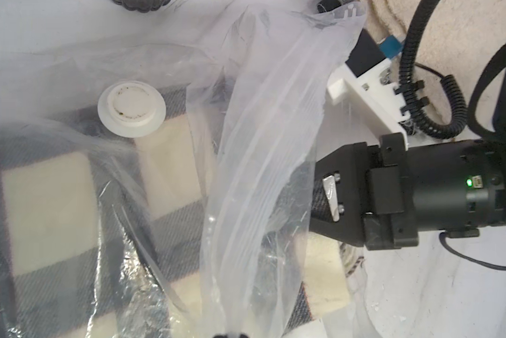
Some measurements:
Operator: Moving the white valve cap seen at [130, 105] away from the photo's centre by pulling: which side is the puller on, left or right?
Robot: Left.
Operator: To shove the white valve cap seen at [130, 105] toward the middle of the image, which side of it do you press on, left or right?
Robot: Left.
